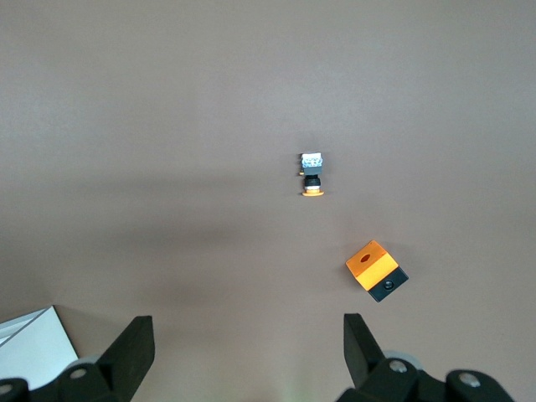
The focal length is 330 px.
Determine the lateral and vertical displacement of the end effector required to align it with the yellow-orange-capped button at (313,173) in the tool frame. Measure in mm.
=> 91 mm right and 62 mm up
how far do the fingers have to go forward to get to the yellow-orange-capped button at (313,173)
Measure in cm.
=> 41.2 cm
